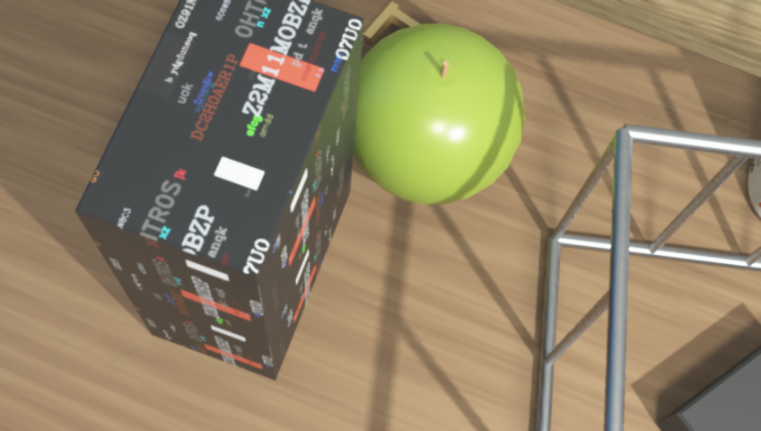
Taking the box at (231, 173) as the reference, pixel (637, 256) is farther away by 0.167 m.
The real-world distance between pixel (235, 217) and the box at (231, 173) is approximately 0.015 m.
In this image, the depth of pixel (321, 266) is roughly 0.486 m.
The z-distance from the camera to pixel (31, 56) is 0.515 m.
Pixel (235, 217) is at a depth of 0.321 m.
